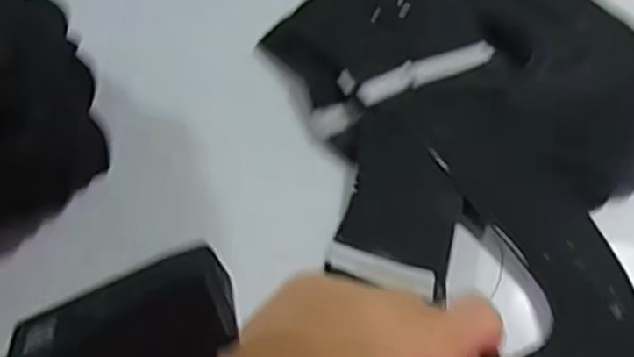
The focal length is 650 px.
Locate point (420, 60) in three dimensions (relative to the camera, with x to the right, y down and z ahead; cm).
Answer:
(7.7, -8.8, 48.0)

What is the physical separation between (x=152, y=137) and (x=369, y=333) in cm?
30.1

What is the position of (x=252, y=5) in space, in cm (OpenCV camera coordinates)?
(-5.5, -15.0, 57.3)

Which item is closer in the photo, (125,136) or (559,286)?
(559,286)

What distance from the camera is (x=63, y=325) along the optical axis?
8.69 inches

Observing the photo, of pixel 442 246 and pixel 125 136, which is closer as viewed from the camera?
pixel 442 246

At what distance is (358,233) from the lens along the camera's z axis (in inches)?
15.24

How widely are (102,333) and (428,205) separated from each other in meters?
0.232

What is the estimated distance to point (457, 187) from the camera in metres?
0.415

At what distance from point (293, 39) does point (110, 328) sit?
1.191 feet

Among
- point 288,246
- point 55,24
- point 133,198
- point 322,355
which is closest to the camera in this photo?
point 322,355

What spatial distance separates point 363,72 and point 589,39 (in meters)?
0.185

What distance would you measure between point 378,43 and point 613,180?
20.4 centimetres

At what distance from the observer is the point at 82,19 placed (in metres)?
0.588

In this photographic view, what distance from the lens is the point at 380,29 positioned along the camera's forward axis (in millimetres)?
517

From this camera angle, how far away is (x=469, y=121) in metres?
0.444

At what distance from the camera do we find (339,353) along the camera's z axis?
237mm

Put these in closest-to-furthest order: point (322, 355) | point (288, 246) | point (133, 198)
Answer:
point (322, 355) → point (288, 246) → point (133, 198)

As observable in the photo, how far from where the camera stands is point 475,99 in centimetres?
45.6

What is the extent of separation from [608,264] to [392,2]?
0.277 meters

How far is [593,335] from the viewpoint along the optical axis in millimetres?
357

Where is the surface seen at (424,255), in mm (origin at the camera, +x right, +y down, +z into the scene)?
(64, 46, 386)

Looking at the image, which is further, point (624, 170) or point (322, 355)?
point (624, 170)
